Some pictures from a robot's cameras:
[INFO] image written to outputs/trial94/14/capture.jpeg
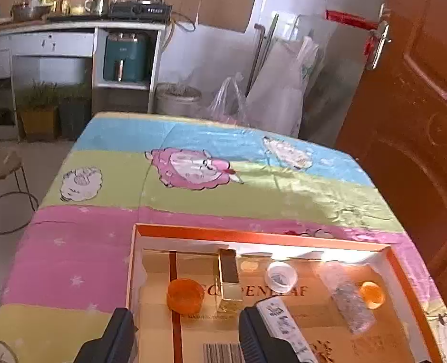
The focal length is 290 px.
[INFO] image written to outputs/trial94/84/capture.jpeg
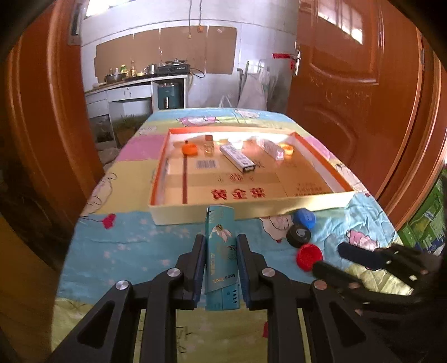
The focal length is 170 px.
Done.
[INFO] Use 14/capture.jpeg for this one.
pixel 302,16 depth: 177.4 cm
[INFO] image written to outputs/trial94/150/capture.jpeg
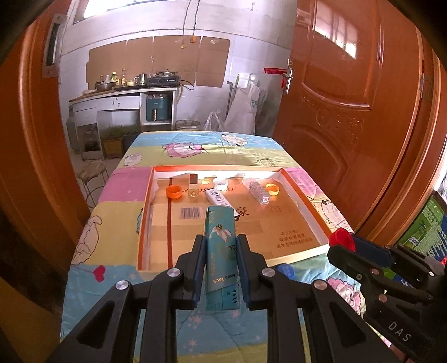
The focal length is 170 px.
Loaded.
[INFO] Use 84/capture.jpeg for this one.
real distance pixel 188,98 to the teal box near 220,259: 209.5 cm
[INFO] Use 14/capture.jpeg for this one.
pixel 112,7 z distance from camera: 119.3 cm
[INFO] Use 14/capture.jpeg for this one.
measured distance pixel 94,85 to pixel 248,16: 109.0 cm
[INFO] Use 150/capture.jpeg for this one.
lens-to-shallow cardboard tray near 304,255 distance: 22.4 cm
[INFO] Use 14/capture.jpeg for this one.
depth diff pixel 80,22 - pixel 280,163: 70.3 cm
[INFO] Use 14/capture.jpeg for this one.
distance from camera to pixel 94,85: 145.3 cm
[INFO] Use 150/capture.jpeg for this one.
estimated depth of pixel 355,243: 12.4 cm
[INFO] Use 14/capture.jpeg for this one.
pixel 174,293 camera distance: 21.5 cm
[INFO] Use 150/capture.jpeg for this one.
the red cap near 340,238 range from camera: 12.5 cm
